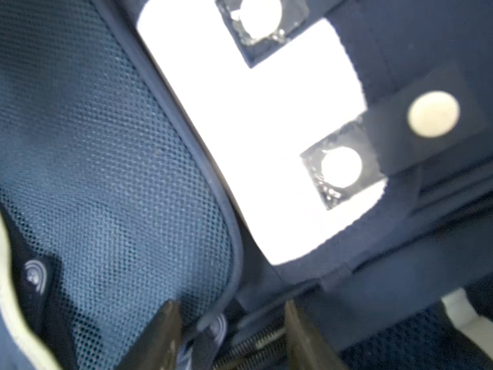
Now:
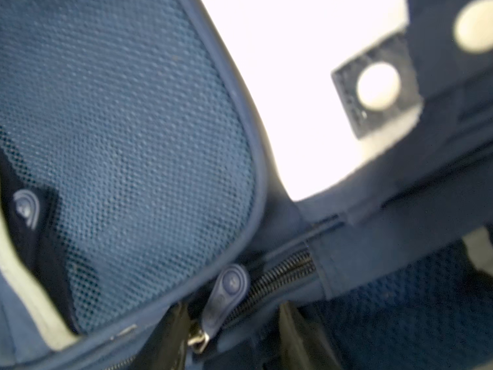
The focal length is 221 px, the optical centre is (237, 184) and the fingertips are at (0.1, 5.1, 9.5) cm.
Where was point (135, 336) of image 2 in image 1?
out of view
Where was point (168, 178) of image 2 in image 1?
[158, 247]
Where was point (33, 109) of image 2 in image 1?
[40, 187]
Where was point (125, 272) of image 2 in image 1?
[123, 330]
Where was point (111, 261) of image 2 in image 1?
[110, 319]
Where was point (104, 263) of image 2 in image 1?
[104, 321]
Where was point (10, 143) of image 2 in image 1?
[20, 216]
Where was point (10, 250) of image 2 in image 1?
[20, 318]
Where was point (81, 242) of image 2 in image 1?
[83, 303]
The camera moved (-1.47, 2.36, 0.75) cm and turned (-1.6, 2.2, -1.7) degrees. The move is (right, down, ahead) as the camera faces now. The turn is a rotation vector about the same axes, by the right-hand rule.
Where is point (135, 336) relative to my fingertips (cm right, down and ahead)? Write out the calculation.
Same point in image 1: out of view, so can't triangulate
Estimated depth ≈ 9.4 cm
Right of the camera ≈ -4.3 cm
Down from the camera ≈ 6.1 cm
From the fingertips = (right, down, depth) - fingertips = (-4.3, 6.1, 9.4) - (0.1, 5.1, 9.5) = (-4.4, 1.0, -0.1) cm
If I closed now, would that point be between the fingertips? maybe
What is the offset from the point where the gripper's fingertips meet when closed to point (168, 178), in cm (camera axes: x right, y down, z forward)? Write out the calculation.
Same point in image 1: (158, 247)
Lens distortion: small, but non-square pixels can throw off triangulation
Estimated depth ≈ 8.0 cm
Right of the camera = (x - centre x) × depth / focal length = (168 - 237) × 8.0 / 221 = -2.5 cm
Down from the camera = (y - centre y) × depth / focal length = (178 - 184) × 8.0 / 221 = -0.2 cm
From the fingertips = (right, down, depth) - fingertips = (-2.5, -0.2, 8.0) - (0.1, 5.1, 9.5) = (-2.6, -5.3, -1.5) cm
If I closed now, would that point be between the fingertips? no
